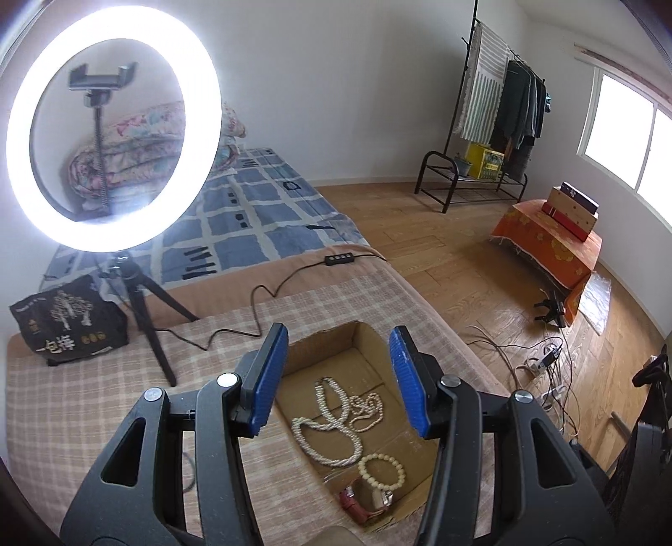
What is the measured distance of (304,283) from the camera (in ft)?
1.68

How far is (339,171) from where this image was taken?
175.5 cm

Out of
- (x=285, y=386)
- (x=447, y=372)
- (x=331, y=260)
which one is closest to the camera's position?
(x=285, y=386)

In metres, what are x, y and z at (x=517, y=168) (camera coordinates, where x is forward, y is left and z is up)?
(1.844, -1.665, 0.895)

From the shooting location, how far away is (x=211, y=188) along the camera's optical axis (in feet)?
2.80

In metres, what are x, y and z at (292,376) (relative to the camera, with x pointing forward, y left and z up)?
(0.347, 0.063, -0.161)

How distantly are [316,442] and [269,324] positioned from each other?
21.4 centimetres

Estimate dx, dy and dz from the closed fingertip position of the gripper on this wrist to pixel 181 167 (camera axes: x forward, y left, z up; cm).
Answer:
(7.0, 14.6, 12.7)

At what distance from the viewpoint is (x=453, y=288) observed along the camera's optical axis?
3.547 feet

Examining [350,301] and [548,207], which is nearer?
[350,301]

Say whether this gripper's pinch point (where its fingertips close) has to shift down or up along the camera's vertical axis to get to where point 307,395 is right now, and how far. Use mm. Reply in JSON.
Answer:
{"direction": "down", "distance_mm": 146}

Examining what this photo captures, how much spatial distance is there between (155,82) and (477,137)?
6.944 feet

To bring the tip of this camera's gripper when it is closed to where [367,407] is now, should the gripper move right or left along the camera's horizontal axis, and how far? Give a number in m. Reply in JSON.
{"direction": "right", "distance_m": 0.042}

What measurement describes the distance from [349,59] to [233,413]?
1759mm

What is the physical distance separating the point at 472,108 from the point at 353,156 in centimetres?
95.0

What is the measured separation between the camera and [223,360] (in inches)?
13.96

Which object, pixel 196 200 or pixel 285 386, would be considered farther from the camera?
pixel 196 200

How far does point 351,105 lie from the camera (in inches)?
57.36

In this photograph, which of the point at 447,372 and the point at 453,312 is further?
the point at 453,312

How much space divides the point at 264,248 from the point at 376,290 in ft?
0.95

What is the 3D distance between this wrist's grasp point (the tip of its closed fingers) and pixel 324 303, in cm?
34.9

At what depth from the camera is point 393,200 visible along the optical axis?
5.754 feet

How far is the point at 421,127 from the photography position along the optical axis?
180.5 centimetres

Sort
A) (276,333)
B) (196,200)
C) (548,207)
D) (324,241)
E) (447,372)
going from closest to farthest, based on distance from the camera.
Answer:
(276,333) < (447,372) < (324,241) < (196,200) < (548,207)

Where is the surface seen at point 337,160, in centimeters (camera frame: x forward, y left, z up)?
(168.8, -0.5, 72.3)

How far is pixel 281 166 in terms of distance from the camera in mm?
1106

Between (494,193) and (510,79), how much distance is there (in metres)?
1.31
